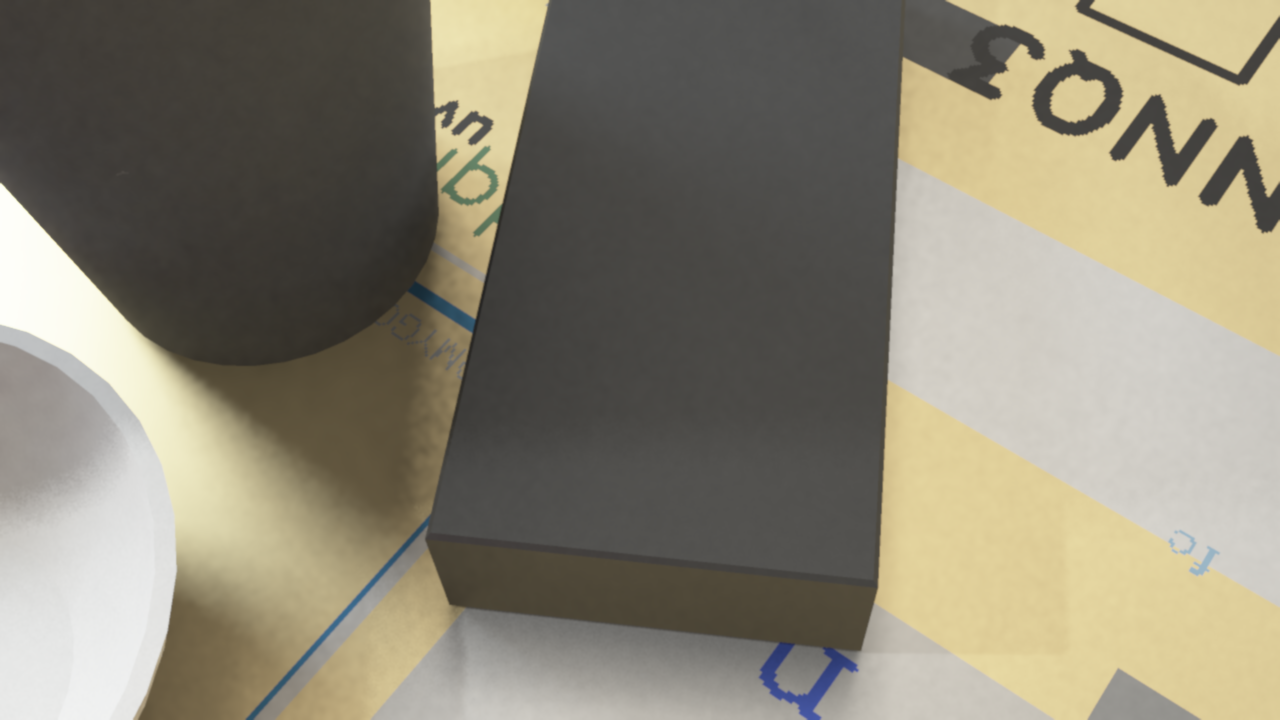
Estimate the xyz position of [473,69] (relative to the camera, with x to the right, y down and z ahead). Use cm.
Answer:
(-3.4, -5.9, 29.3)

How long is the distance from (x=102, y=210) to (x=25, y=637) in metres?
0.070

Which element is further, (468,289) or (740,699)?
(468,289)

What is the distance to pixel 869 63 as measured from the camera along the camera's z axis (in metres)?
0.255

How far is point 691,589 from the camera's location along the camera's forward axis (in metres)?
0.212

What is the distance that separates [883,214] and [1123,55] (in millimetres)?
86

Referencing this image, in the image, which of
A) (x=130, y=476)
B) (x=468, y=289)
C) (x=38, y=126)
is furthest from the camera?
(x=468, y=289)

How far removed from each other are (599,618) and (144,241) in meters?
0.090

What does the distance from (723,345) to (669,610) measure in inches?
1.64

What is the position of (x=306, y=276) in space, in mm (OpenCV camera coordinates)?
(-54, -14, 234)

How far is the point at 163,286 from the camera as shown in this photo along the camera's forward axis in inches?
9.02

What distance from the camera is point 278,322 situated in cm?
24.3

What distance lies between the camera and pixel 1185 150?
0.275 metres

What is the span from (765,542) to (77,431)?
0.108m

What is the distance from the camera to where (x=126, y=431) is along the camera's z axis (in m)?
0.213

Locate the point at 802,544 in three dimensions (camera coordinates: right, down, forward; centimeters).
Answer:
(2.3, 2.6, 20.5)

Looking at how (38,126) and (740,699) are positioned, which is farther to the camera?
(740,699)

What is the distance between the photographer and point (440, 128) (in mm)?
284

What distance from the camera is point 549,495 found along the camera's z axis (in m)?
0.211

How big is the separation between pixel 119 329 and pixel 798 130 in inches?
5.02

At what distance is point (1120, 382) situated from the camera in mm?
248

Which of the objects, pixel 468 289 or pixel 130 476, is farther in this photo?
pixel 468 289

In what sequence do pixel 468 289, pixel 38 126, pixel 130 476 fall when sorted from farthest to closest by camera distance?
pixel 468 289
pixel 130 476
pixel 38 126
